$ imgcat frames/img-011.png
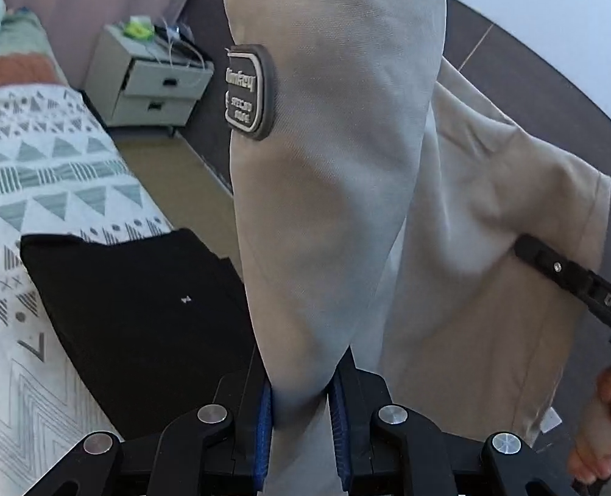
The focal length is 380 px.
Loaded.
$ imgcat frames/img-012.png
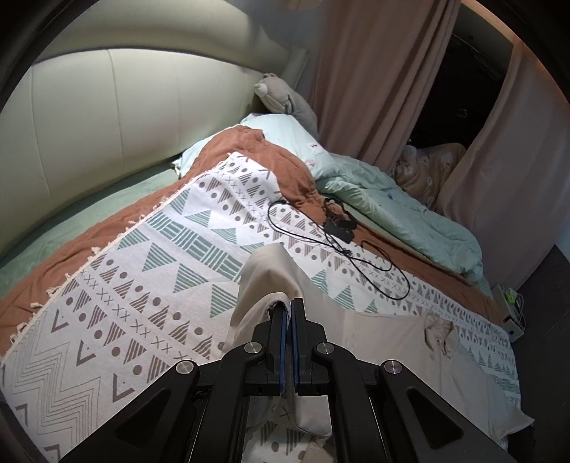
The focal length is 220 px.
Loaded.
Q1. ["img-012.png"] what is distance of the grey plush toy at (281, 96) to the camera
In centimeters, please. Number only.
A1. 79.1

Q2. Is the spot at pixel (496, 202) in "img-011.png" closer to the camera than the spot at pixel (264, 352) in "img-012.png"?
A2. no

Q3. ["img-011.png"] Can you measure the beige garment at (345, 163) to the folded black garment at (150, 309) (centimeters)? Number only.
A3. 37.2

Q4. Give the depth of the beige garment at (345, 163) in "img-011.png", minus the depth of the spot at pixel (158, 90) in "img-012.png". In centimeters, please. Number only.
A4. -32.0

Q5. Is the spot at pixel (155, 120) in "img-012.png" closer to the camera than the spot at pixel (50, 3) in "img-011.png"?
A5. yes

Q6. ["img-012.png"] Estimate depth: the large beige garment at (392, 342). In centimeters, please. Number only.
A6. 42.3

